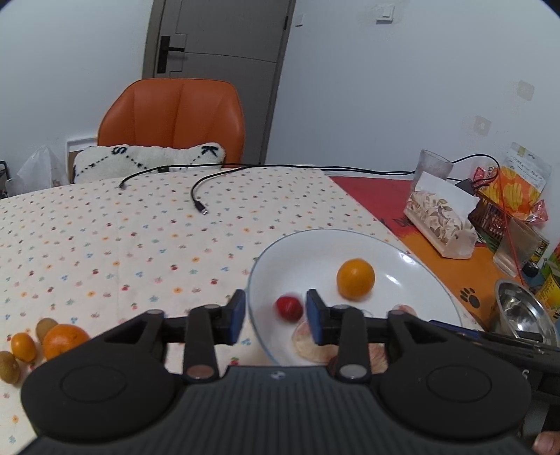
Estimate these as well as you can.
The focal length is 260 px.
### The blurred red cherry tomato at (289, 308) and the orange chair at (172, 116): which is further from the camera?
the orange chair

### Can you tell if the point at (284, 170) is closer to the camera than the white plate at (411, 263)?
nope

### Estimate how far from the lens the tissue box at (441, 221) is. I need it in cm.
36.4 cm

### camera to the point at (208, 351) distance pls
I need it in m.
0.070 m

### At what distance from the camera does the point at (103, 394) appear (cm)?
4.3 cm

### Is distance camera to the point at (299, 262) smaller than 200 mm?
nope

